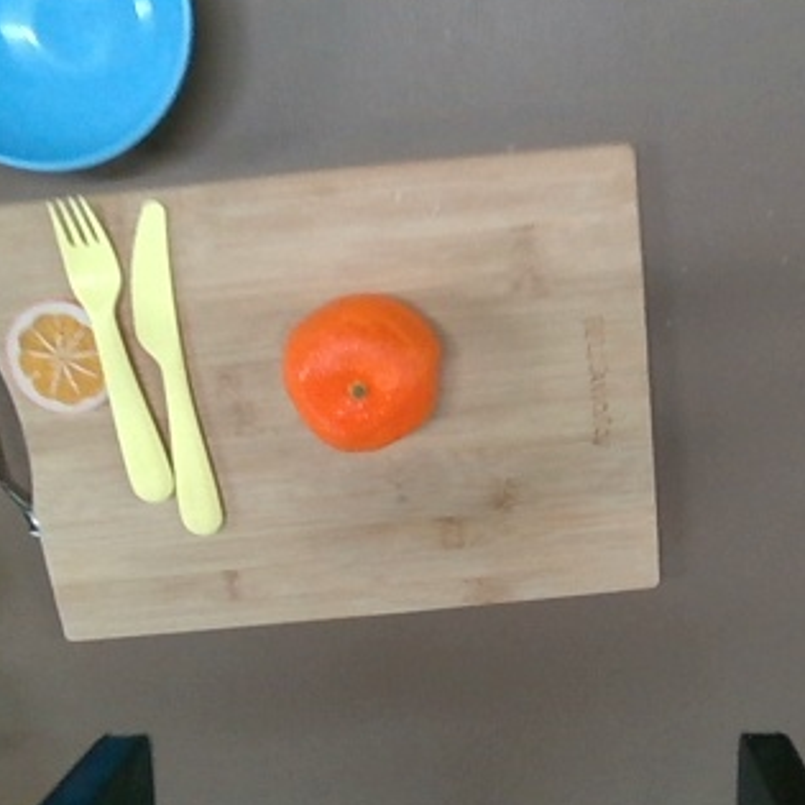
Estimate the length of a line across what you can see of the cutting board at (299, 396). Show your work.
True span ≈ 32.3 cm
Edge pixels: (21, 421), (645, 366)
Apparent span = √((645 - 21)² + (421 - 366)²) = 626 px
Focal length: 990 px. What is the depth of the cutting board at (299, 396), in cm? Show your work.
Depth = focal length · true span / apparent span = 990 · 32.3 / 626 = 51.1 cm
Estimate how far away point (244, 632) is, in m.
0.56
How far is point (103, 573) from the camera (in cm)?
53.1
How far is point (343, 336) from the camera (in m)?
0.45
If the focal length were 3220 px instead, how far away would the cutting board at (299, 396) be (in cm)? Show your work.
Depth = focal length · true span / apparent span = 3220 · 32.3 / 626 = 166.1 cm
